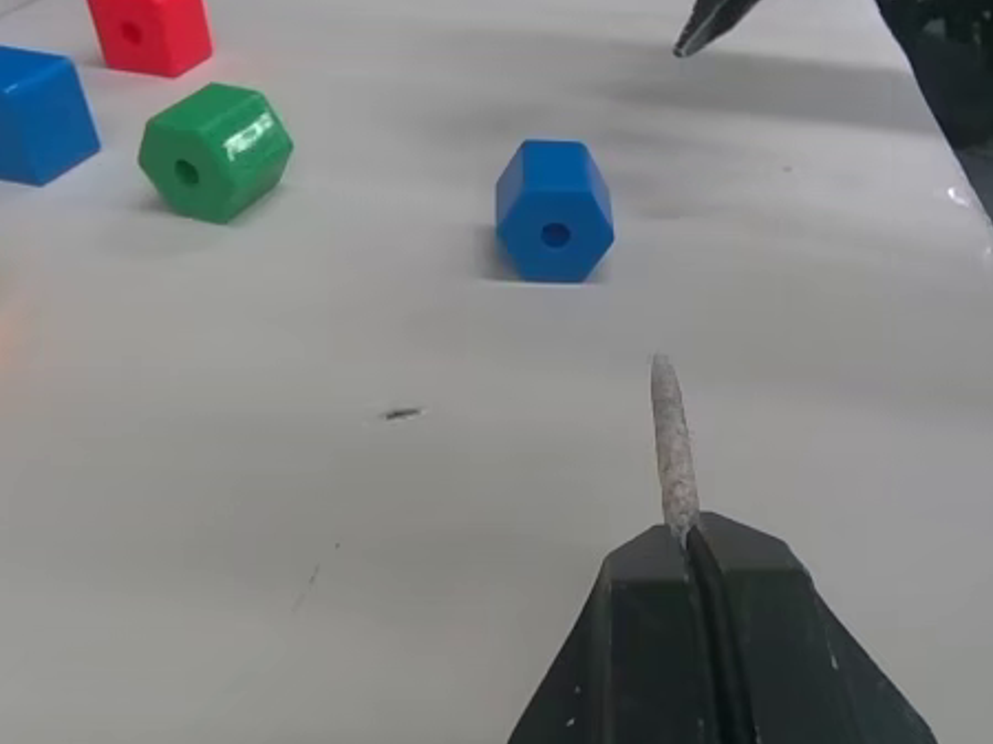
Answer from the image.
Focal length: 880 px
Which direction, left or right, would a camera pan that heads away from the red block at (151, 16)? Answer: Right
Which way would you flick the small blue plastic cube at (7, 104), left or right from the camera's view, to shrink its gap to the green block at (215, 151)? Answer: Right
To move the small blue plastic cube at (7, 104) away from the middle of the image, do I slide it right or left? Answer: Left
